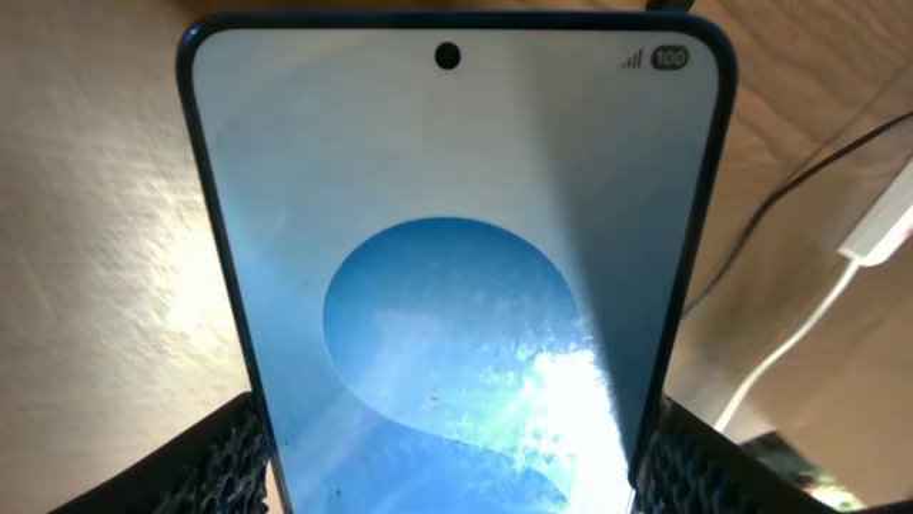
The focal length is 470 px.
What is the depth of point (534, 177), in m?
0.066
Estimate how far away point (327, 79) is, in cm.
6.2
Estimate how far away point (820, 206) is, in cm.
36.4
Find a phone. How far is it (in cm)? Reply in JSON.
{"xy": [458, 159], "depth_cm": 6.6}
